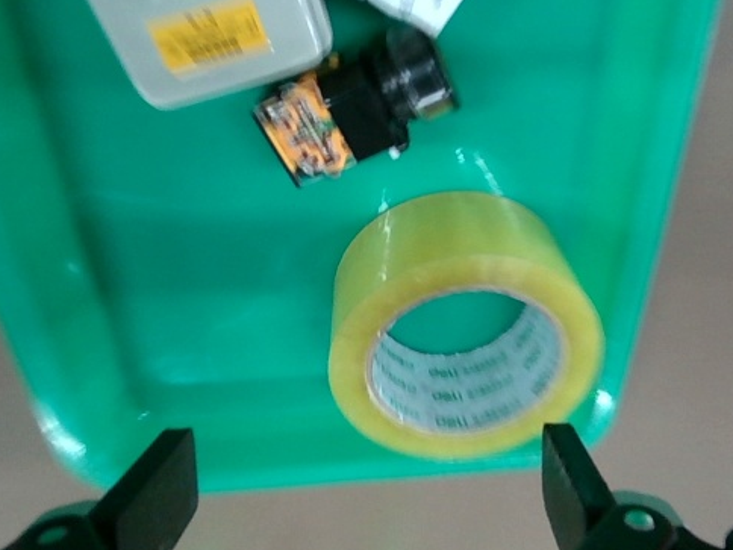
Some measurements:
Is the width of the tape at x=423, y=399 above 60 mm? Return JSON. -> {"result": true}
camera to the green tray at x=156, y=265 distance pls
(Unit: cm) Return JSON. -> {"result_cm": 25.5}
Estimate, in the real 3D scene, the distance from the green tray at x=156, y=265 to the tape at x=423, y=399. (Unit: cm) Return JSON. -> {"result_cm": 13.2}
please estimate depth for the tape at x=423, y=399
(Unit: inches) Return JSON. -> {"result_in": 10.5}
